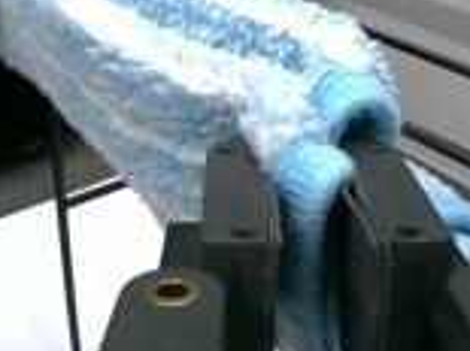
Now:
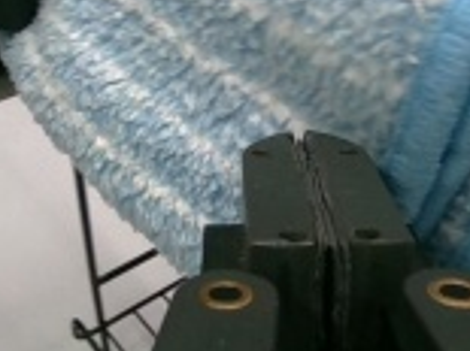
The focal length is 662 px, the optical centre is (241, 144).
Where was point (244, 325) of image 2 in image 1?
on the gripper
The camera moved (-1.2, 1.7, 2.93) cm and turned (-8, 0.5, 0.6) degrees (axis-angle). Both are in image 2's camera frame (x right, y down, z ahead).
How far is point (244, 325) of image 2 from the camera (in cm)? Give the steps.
In image 1: it moves with the camera, so can't triangulate
Estimated depth ≈ 6.4 cm
